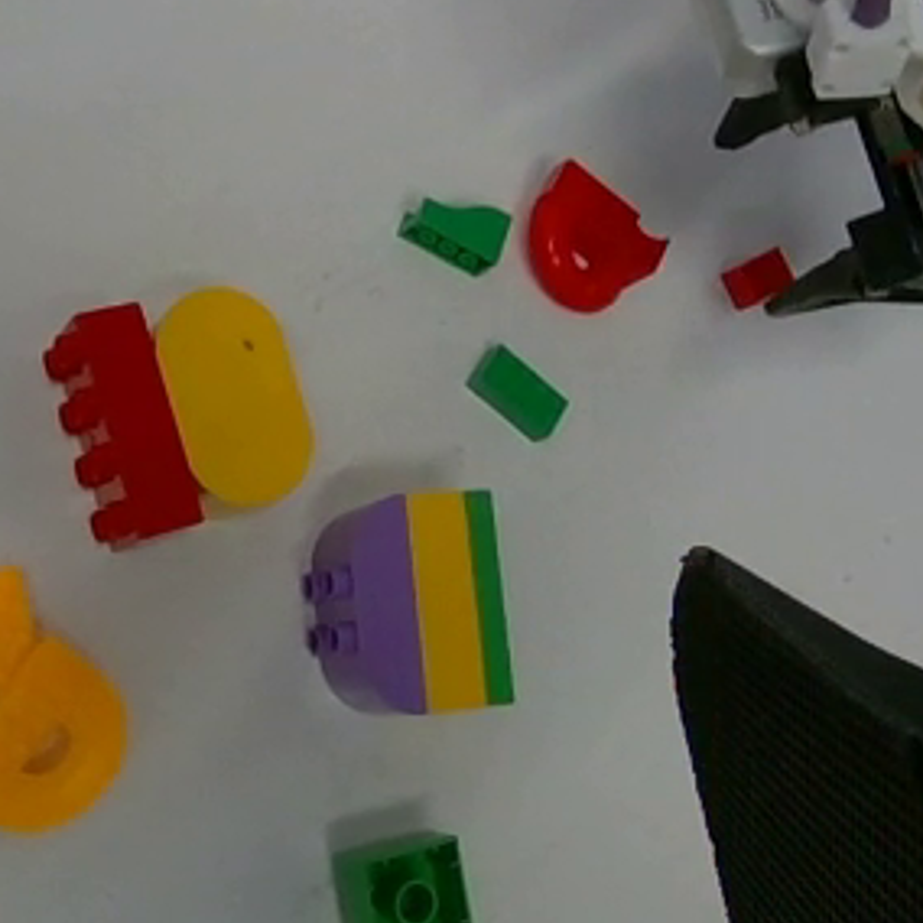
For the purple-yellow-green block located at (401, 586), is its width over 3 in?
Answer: no
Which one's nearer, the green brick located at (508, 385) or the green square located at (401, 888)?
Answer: the green square
